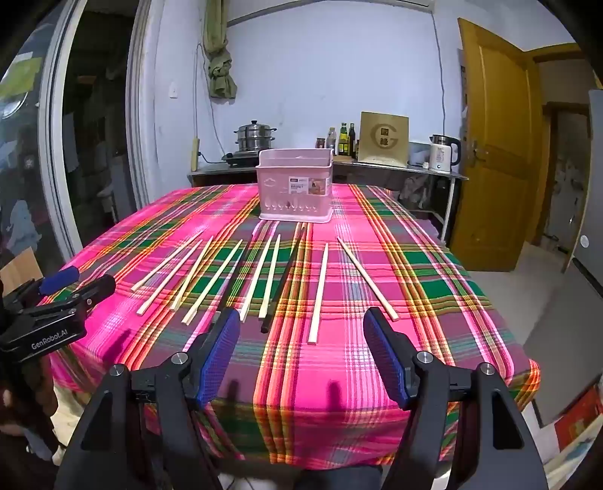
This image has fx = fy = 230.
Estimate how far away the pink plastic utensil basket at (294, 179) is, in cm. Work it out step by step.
Actual size ~ 14.2 cm
Edge pixels: (258, 185), (331, 185)
Size in the image = 331 - 258 = 73 px
Depth = focal length * actual size / size in the image = 230 * 14.2 / 73 = 44.7 cm
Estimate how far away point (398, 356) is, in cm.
7.4
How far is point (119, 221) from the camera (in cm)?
165.3
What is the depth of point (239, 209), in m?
0.543
